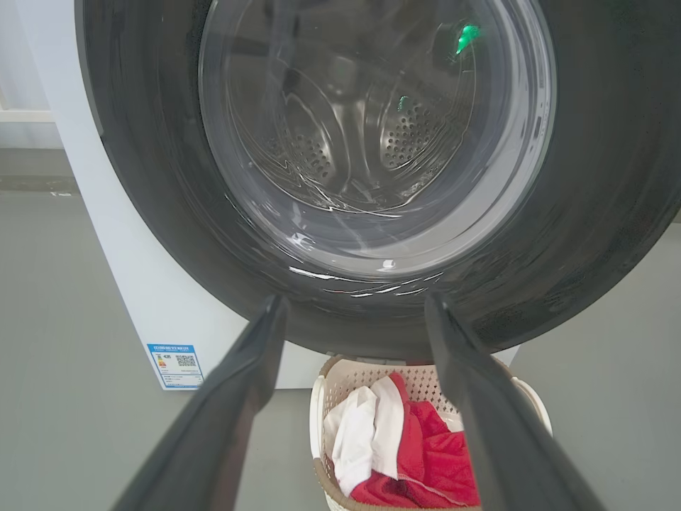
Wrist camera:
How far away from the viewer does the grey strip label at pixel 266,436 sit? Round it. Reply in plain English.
No grey strip label in view, so I can't say.
Locate the washing machine with one point.
135,298
Locate a blue-edged sticker with one point.
176,367
